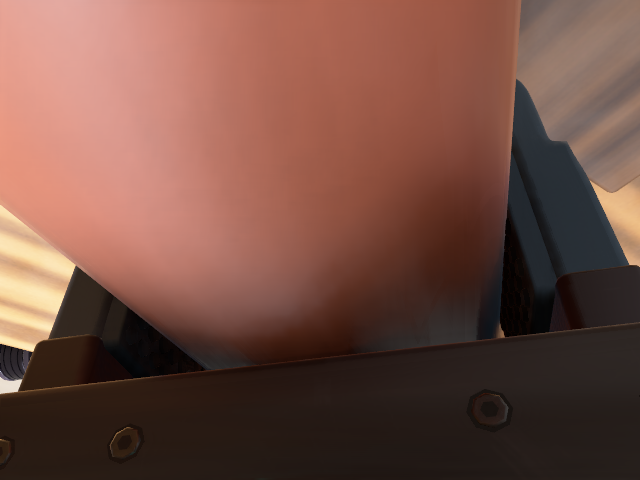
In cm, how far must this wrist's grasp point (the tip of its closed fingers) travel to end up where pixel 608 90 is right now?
23.8

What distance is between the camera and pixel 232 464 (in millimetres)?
63

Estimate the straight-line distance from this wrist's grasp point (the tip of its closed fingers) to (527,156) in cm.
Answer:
4.9

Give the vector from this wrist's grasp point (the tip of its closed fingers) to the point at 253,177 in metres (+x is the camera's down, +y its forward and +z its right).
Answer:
(0.010, -0.086, -0.009)

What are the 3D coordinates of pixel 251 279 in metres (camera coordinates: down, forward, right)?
(0.004, 0.055, -0.007)

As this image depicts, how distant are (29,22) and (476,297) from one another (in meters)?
0.065

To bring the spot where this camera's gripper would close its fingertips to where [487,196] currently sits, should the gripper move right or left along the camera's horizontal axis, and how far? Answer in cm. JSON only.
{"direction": "right", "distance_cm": 1.7}

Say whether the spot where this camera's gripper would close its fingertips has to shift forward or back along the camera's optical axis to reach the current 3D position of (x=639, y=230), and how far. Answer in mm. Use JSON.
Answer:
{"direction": "forward", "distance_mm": 277}

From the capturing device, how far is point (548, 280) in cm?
7.8

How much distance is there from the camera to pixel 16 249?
0.423 metres

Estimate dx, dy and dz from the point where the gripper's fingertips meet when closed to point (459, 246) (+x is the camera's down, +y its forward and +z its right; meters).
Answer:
(0.016, -0.064, 0.013)

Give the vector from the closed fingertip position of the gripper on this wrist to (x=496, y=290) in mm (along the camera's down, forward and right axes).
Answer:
(23, -42, 25)

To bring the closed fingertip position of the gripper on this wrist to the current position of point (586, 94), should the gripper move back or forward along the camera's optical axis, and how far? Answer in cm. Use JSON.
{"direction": "forward", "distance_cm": 17.2}

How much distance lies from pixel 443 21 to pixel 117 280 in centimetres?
4.2

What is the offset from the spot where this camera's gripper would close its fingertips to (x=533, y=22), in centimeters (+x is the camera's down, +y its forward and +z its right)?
(-9.1, 14.1, 10.1)

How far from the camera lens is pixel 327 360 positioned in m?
0.069

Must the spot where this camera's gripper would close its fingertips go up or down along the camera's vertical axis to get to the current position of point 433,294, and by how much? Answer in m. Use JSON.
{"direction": "down", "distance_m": 0.022}

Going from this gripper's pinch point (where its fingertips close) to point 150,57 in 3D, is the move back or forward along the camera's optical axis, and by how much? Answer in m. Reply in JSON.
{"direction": "back", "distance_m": 0.095}

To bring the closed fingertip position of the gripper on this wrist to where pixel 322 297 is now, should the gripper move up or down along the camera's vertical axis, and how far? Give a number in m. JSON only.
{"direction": "down", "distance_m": 0.021}
